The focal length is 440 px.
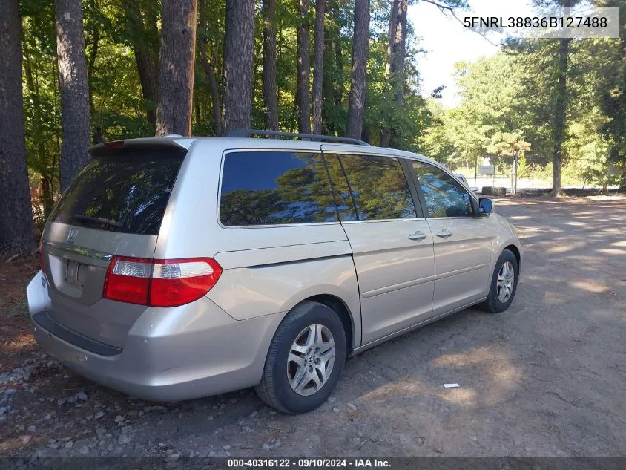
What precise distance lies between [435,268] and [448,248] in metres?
0.29

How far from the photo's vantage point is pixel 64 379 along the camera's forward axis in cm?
354

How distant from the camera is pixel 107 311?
2546 mm

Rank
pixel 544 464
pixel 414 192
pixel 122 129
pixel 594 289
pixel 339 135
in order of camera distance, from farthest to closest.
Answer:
pixel 339 135 → pixel 122 129 → pixel 594 289 → pixel 414 192 → pixel 544 464

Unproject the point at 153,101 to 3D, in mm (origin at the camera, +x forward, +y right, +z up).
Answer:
(12606, -4511, 3788)

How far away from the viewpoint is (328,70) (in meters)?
18.5

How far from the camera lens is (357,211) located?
349cm

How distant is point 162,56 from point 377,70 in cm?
1411

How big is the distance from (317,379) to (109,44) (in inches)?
513

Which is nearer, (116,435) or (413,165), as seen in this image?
(116,435)

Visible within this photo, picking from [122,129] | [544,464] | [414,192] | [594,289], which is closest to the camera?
[544,464]

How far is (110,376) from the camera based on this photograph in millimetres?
2538

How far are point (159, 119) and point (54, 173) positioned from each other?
7.01 m

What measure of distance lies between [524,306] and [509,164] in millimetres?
56141

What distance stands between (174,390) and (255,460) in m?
0.64

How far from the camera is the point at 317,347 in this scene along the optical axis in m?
3.10

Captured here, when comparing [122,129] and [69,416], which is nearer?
[69,416]

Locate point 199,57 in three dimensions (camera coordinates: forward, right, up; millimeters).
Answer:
(14060, -3600, 5608)

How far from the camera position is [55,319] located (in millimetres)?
2983

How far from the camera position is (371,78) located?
1852 centimetres

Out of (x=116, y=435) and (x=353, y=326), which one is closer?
(x=116, y=435)

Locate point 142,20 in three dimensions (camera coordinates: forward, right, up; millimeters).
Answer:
(11434, -4397, 5516)

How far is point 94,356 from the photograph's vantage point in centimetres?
260
